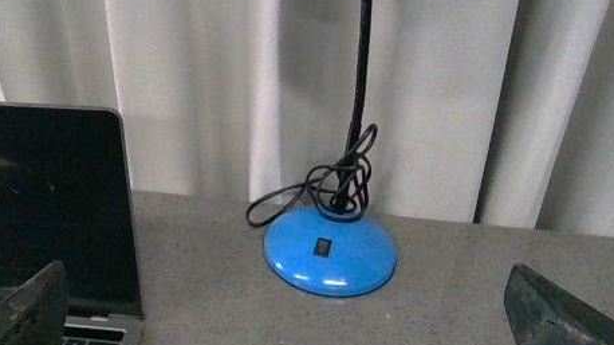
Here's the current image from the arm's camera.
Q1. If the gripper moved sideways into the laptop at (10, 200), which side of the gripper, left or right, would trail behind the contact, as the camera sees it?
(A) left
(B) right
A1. (B)

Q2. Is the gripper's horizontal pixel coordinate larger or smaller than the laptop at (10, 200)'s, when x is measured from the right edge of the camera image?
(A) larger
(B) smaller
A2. (B)

